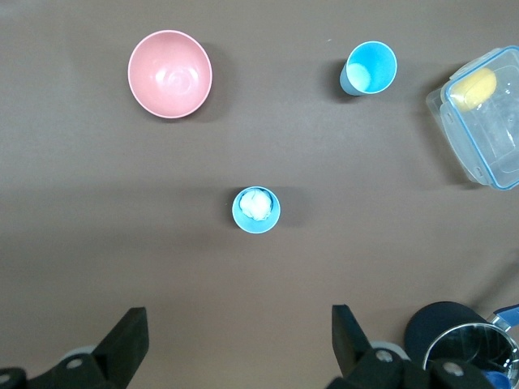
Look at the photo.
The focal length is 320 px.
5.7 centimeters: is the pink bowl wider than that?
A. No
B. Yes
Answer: B
